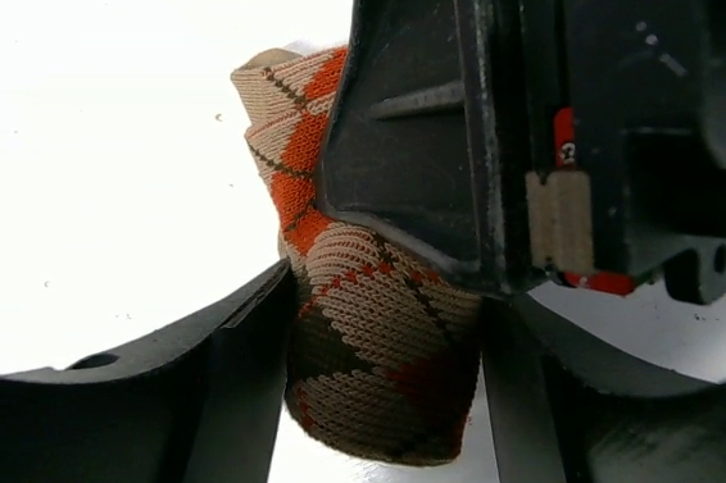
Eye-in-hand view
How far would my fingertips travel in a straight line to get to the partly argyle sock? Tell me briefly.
Something like 53 millimetres.
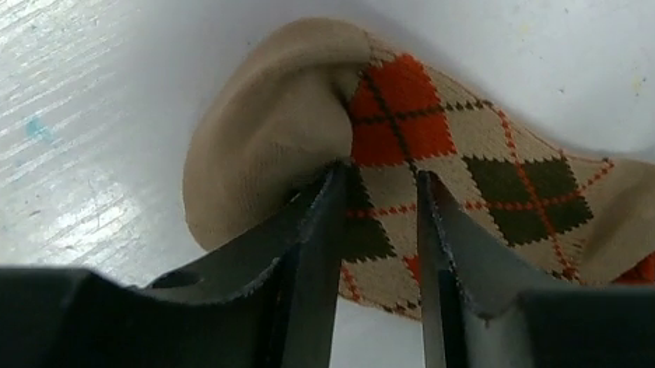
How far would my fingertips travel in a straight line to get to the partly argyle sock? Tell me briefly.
Something like 28 millimetres.
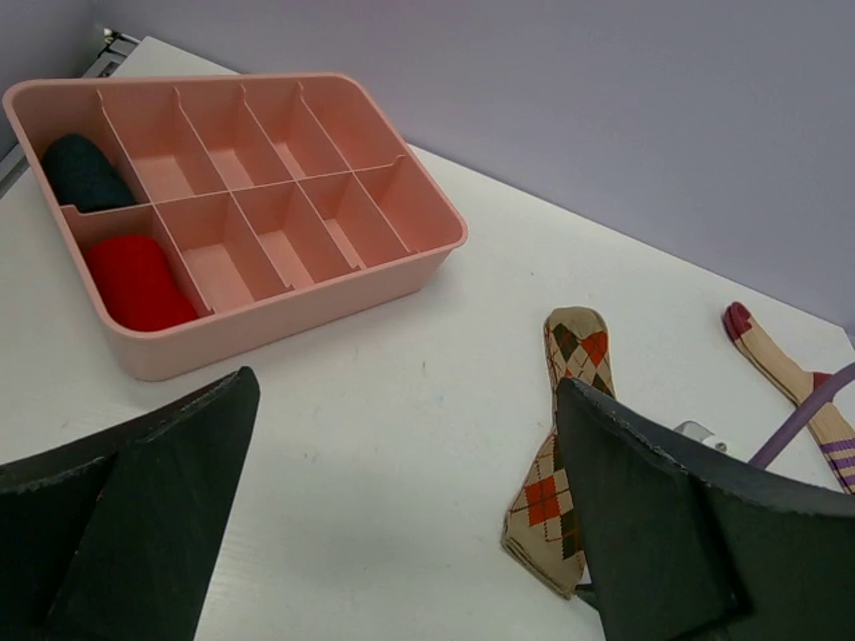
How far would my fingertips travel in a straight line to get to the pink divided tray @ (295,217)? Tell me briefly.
Something like 354 millimetres.
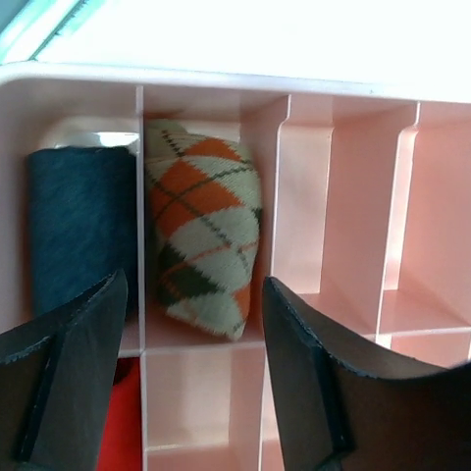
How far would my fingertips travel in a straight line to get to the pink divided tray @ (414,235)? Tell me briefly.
Something like 175 millimetres.
